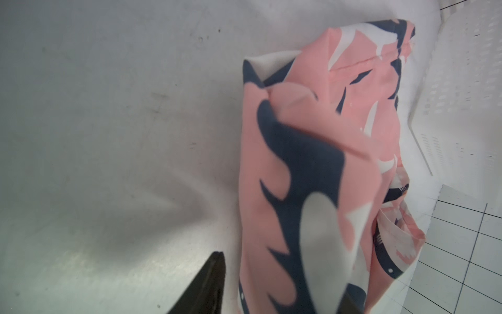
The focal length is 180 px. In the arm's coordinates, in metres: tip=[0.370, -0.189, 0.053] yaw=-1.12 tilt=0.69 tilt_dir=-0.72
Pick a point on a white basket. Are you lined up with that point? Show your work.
White basket: pixel (455, 120)
Going straight down, the gripper lands at: (224, 224)
Gap right in the image ≈ 0.297 m
Gap up in the image ≈ 0.062 m
Image right, in the arm's axes = (cos(yaw), sin(yaw)) = (cos(-1.12), sin(-1.12)) = (0.436, -0.900)
Image up, in the arm's axes = (-sin(yaw), cos(yaw)) = (0.900, 0.436)
Move = gap right × image right + gap up × image up = 0.297 × (0.436, -0.900) + 0.062 × (0.900, 0.436) = (0.185, -0.240) m
New position = tip + move = (0.370, -0.189) + (0.185, -0.240) = (0.555, -0.429) m
Length of the move = √(0.185² + (-0.240)²) = 0.303 m
Lined up (within 0.02 m)? 0.303 ≥ 0.02, so no
